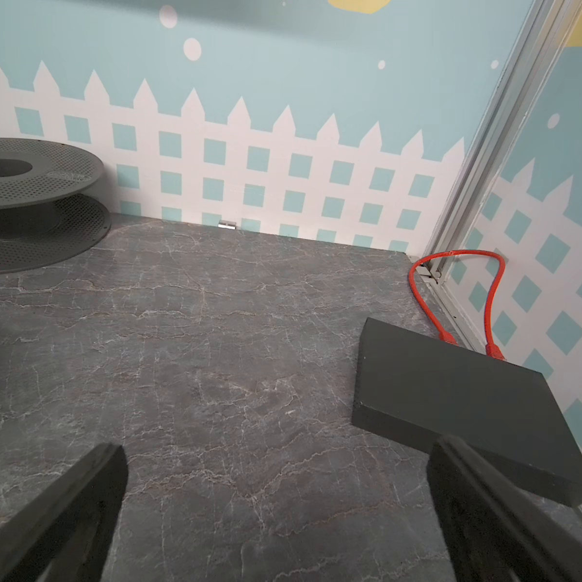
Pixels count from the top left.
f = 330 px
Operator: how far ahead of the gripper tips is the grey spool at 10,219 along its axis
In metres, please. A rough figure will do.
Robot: 0.28 m
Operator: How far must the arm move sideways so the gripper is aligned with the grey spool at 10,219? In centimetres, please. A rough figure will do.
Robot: 29 cm to the left
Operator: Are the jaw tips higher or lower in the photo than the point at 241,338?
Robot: lower
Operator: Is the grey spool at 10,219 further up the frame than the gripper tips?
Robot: yes
